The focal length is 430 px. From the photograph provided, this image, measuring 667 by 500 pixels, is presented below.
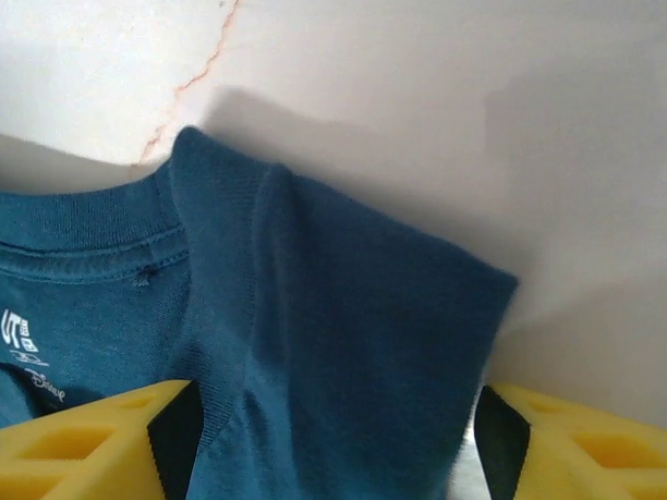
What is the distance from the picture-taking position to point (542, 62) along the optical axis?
77 mm

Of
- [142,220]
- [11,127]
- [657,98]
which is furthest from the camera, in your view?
[11,127]

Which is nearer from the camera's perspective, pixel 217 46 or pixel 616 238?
pixel 616 238

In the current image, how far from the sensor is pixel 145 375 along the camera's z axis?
12.4 centimetres

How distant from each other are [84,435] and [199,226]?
52 millimetres

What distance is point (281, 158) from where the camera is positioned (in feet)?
0.342

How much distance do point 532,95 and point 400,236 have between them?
0.036m

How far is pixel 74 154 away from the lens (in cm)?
13.5

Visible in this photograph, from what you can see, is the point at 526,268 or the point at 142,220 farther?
the point at 142,220

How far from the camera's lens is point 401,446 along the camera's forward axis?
0.092 m

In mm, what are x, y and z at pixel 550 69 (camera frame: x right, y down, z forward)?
(39, -33, 77)

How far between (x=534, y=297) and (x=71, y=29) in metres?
0.143

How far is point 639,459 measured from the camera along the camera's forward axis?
66mm

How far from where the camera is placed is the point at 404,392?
0.091 m

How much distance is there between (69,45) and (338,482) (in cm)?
14.1

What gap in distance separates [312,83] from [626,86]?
61mm

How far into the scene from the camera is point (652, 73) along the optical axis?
2.79 inches

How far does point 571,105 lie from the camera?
0.252 ft

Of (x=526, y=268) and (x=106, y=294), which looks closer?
(x=526, y=268)

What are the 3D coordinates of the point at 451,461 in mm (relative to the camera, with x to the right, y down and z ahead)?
(26, 46, 93)

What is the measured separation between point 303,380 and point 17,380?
0.118m

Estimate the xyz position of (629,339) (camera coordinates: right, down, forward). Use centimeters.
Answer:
(5.7, 1.7, 8.1)

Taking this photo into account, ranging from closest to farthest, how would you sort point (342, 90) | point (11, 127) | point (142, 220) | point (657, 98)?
1. point (657, 98)
2. point (342, 90)
3. point (142, 220)
4. point (11, 127)
